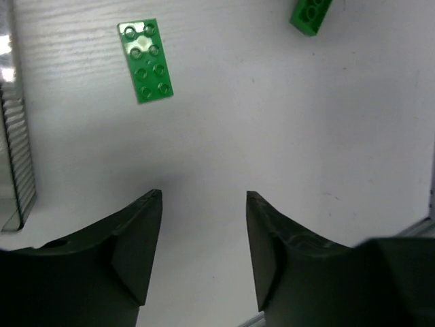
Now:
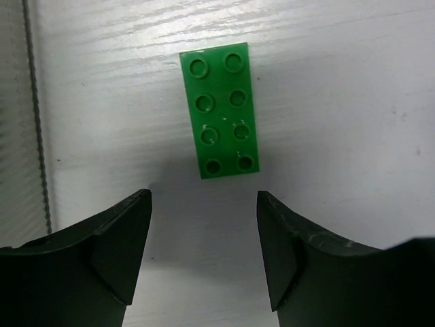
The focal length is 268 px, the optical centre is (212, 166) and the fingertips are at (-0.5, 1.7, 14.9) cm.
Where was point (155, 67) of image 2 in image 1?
[100, 34]
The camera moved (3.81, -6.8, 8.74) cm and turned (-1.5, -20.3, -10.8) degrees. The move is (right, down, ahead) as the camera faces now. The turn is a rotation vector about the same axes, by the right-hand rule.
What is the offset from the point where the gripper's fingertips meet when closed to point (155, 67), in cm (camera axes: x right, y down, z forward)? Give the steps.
Same point in image 1: (100, 34)
Lens distortion: small
Without the rotation = (100, 34) rotated by (1.5, 20.3, 10.8) degrees = (225, 25)
Shift in x = 225 - 155 = 70 px
Pixels from centre = 225 - 212 = 13 px
Depth = (focal length × move right - pixels from centre × move ahead) / shift = (268 × 3.81 - 13 × 8.74) / 70 = (1021.08 - 113.62) / 70 = 907.46 / 70 = 13.0 cm
Right of the camera = (x - centre x) × depth / focal length = (155 - 212) × 13.0 / 268 = -2.8 cm
Down from the camera = (y - centre y) × depth / focal length = (67 - 166) × 13.0 / 268 = -4.8 cm
From the fingertips = (right, down, depth) - fingertips = (-2.8, -4.8, 13.0) - (-0.5, 1.7, 14.9) = (-2.3, -6.5, -1.9) cm
Is that point where the fingertips would close? no
